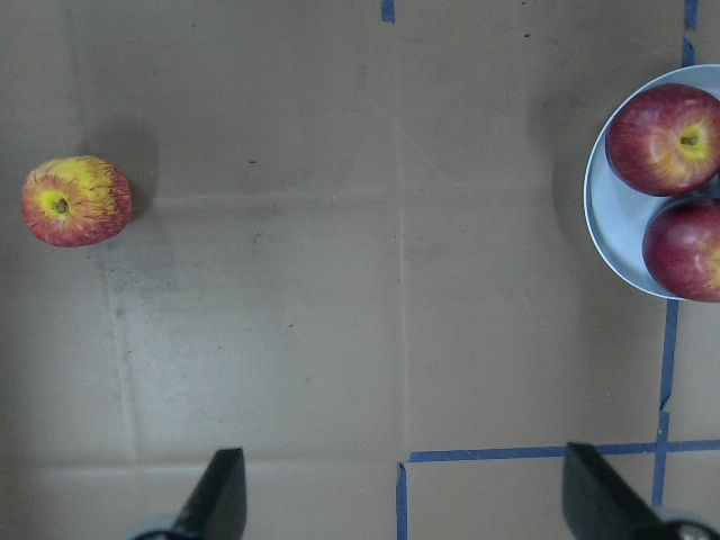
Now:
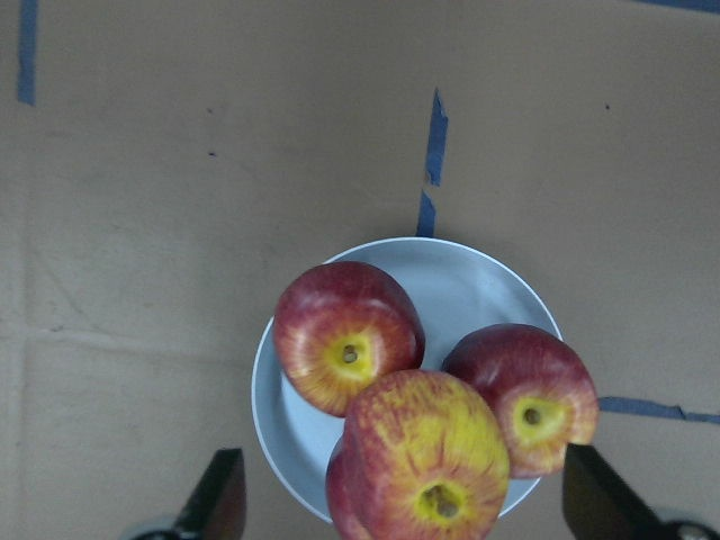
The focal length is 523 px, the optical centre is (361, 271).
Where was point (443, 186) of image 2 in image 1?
[699, 29]
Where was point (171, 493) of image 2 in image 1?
[515, 296]
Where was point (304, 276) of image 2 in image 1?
[640, 97]
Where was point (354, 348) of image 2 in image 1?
[689, 138]
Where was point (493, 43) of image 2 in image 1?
out of view
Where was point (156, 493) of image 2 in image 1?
[504, 298]
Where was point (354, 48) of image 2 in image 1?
out of view
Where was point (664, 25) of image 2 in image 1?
out of view
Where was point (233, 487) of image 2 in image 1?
on the gripper
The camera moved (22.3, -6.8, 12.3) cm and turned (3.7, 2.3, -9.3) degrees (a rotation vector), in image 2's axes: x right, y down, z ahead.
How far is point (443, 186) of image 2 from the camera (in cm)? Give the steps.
Match in image 1: (699, 29)
Lens distortion: small
Without the rotation = (699, 29) rotated by (-3.7, -2.3, 9.3) degrees = (693, 127)
Shift in x = 693 - 443 = 250 px
Pixels from centre = 693 - 361 = 332 px
Depth = (focal length * move right - pixels from centre * move ahead) / shift = (523 * 22.3 - 332 * 12.3) / 250 = (11662.9 - 4083.6) / 250 = 7579.3 / 250 = 30.3 cm
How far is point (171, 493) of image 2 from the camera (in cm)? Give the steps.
Match in image 1: (515, 296)
Lens distortion: small
Without the rotation = (515, 296) rotated by (-3.7, -2.3, 9.3) degrees = (485, 352)
Shift in x = 485 - 171 = 314 px
Pixels from centre = 485 - 361 = 124 px
Depth = (focal length * move right - pixels from centre * move ahead) / shift = (523 * 22.3 - 124 * 12.3) / 314 = (11662.9 - 1525.2) / 314 = 10137.7 / 314 = 32.3 cm
